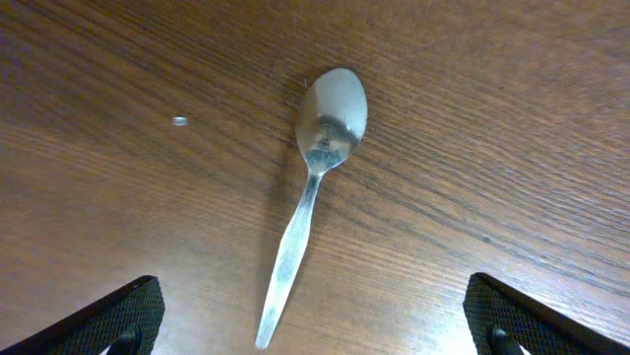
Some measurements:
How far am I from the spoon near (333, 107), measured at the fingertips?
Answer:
That's about 71 millimeters.
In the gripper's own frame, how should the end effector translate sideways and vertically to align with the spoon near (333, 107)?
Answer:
The gripper should go 8 millimeters right and 41 millimeters up.
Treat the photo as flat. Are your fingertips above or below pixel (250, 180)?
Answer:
The fingertips appear below pixel (250, 180) in the photo.
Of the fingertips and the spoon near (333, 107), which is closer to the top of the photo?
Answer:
The spoon near (333, 107) is closer to the top edge than the fingertips.
